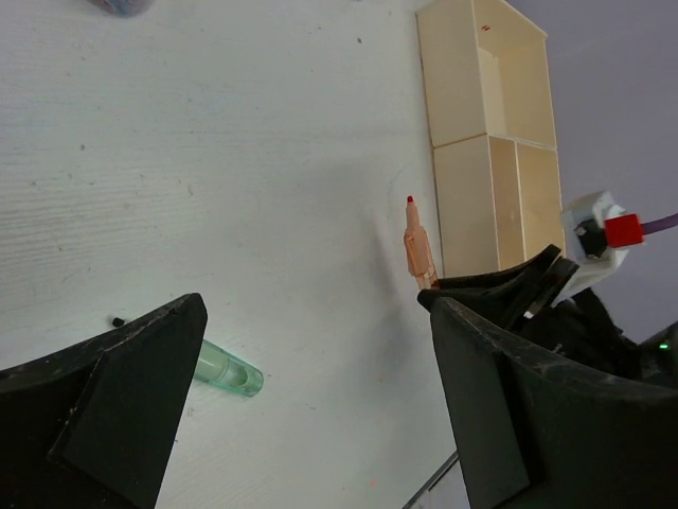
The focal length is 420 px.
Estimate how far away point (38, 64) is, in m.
0.230
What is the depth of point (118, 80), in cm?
25.9
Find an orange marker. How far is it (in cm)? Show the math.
Position in the image: (420, 260)
Opposite edges: (407, 206), (426, 289)
Apparent size = sqrt((426 - 407)^2 + (289 - 206)^2) = 85 px
Physical size ≈ 8.1 cm
Distance = focal length * physical size / apparent size = 420 * 8.1 / 85 = 40.0 cm
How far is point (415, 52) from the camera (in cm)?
49.1
